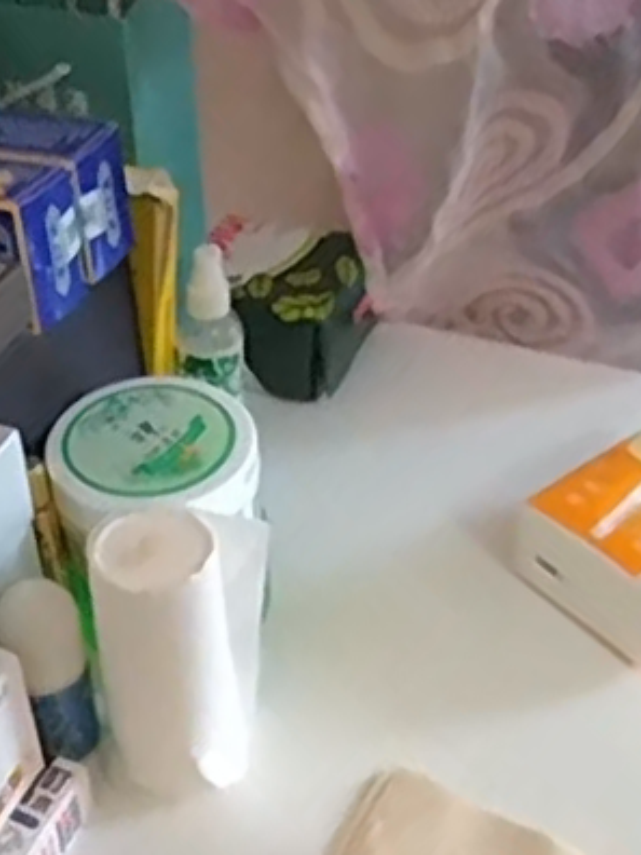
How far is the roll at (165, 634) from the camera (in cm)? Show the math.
Opposite edges: (178, 506), (176, 793)
True size ≈ 12.1 cm
Size in the image = sqrt((178 - 176)^2 + (793 - 506)^2) = 287 px
Focal length ≈ 1220 px
Depth = focal length * true size / size in the image = 1220 * 12.1 / 287 = 51.4 cm
